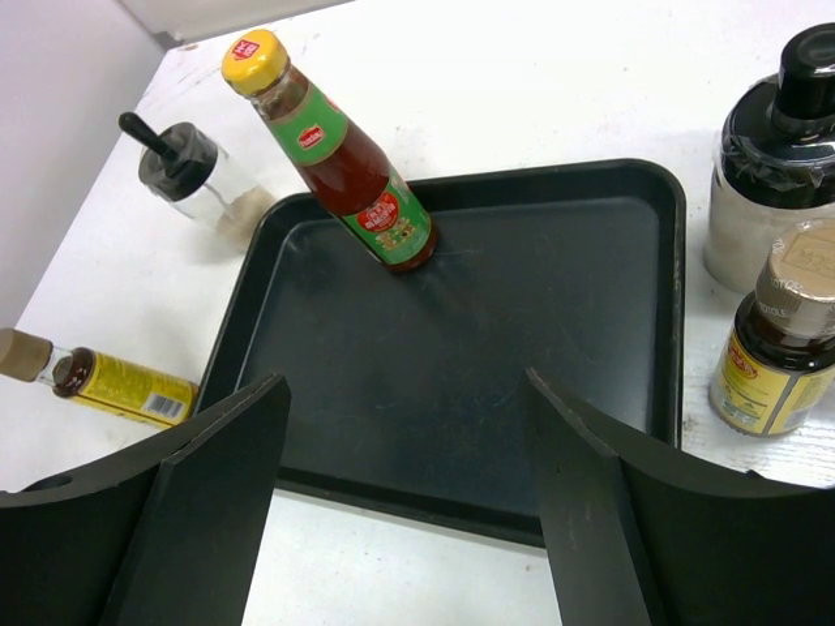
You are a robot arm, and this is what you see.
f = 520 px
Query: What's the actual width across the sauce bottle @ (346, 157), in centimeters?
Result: 4.4 centimeters or so.
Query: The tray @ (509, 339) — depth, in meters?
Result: The camera is 0.338 meters from the tray @ (509, 339).
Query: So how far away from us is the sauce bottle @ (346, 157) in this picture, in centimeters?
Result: Its depth is about 29.5 centimeters.
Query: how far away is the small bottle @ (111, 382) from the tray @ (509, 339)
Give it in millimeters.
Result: I'd say 277 millimeters.
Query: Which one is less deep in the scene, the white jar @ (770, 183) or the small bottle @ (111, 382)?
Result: the white jar
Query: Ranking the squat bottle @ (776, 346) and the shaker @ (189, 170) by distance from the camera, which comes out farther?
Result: The shaker is further away.
